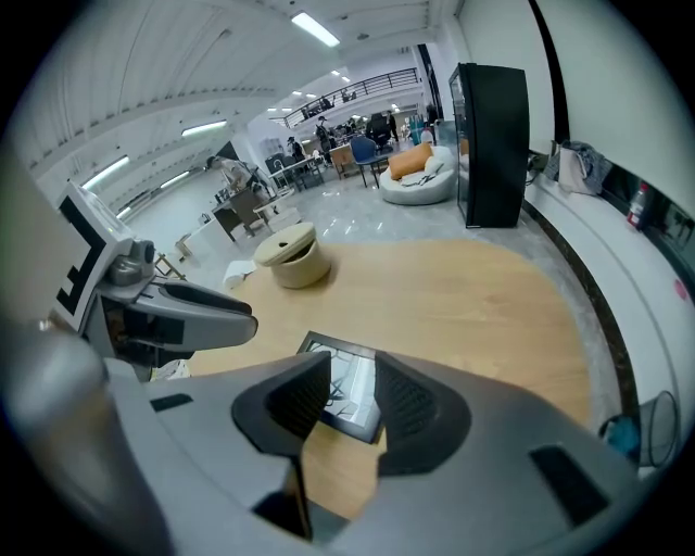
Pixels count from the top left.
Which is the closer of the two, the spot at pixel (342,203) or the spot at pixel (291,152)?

the spot at pixel (342,203)

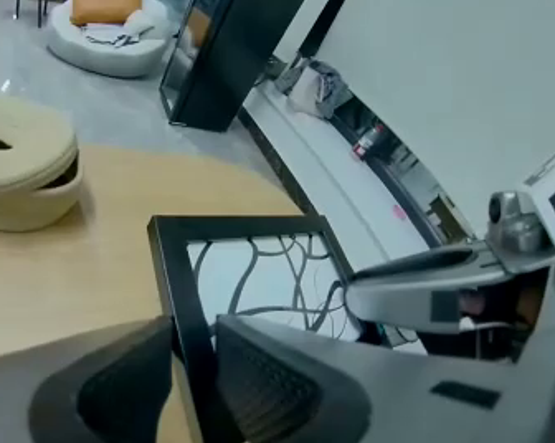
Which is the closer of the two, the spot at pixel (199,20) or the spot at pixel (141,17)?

the spot at pixel (199,20)

